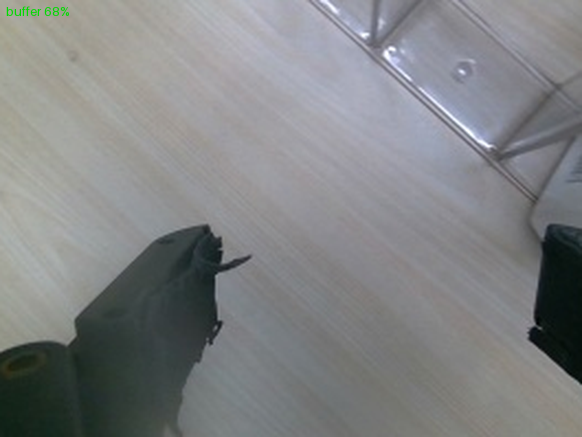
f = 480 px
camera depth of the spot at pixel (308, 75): 9.4 inches
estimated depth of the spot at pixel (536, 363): 8.8 inches
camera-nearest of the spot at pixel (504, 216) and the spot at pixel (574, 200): the spot at pixel (574, 200)
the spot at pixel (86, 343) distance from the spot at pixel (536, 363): 8.8 inches
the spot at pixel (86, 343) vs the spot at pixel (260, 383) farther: the spot at pixel (260, 383)
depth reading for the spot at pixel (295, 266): 9.6 inches
